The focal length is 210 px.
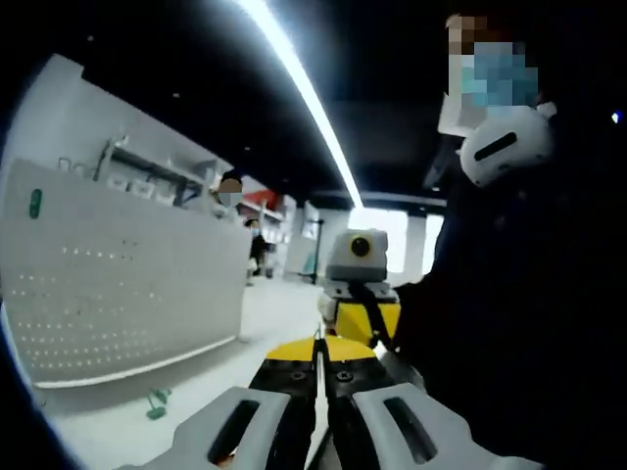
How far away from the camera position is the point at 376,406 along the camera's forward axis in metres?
0.045

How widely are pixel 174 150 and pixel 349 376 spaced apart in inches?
135.04

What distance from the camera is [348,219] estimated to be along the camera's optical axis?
5.716 metres

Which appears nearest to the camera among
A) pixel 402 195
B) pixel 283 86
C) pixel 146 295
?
pixel 146 295

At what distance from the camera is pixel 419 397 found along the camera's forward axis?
46mm

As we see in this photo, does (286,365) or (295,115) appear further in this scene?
(295,115)

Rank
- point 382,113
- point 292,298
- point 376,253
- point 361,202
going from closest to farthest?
point 376,253, point 292,298, point 382,113, point 361,202

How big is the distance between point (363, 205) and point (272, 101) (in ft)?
13.093

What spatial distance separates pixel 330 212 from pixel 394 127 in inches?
138.75

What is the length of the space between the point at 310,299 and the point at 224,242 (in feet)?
3.313

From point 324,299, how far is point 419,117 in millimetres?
2941

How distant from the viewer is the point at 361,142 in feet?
10.216

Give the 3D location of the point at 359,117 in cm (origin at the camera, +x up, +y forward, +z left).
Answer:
(168.5, 247.9, -58.7)

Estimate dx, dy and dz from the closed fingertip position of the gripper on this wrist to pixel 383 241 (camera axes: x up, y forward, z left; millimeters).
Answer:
(48, 123, -85)

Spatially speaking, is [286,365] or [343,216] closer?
[286,365]

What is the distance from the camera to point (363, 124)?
263.7 cm

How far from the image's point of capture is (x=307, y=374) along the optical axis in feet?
0.226

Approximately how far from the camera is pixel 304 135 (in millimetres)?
3056

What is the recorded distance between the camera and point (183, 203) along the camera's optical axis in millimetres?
2702

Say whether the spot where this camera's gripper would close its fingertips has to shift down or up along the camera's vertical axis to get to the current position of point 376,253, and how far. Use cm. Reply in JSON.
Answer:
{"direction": "up", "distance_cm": 3.4}

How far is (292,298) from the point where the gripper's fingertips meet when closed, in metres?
1.324

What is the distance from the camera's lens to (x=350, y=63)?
1.546 metres

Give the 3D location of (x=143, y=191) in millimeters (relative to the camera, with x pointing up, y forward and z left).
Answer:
(491, 1548, 1769)

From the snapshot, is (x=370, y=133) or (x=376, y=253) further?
(x=370, y=133)

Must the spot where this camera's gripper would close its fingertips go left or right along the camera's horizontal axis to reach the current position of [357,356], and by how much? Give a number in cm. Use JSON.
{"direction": "right", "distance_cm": 2.0}

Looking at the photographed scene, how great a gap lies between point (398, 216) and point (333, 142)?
3445 millimetres

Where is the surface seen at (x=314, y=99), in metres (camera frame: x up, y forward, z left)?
(1.417, 1.771, 0.014)
